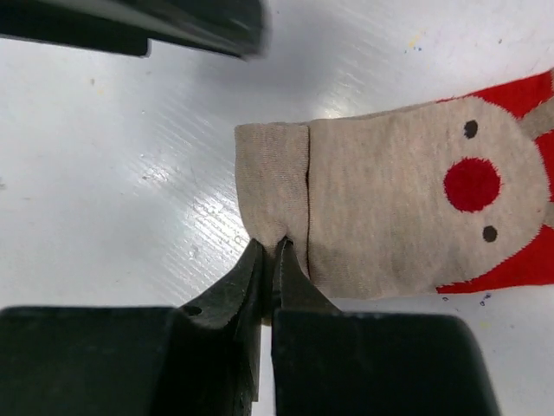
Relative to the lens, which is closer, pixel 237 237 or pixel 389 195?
pixel 389 195

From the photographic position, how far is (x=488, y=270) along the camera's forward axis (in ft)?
0.445

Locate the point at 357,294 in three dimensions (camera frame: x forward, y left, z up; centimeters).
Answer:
(14.8, -3.2, -3.8)

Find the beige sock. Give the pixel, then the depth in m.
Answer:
[389, 212], 0.141 m

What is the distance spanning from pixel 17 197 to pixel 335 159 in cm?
18.0

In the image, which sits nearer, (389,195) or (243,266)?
(243,266)

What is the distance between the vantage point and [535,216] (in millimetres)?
131

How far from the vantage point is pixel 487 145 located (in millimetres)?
133

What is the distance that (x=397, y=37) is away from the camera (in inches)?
5.93

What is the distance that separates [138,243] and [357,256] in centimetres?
11.2

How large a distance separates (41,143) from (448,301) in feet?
0.738

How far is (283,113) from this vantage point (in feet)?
0.529

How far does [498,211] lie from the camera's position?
5.24 inches

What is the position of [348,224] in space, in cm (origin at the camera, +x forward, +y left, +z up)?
(14.4, -2.7, -0.8)

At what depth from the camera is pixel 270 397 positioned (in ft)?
0.236

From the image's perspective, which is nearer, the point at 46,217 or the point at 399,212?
the point at 399,212

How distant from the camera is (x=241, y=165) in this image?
5.44 inches

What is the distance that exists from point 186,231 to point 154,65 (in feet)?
0.285
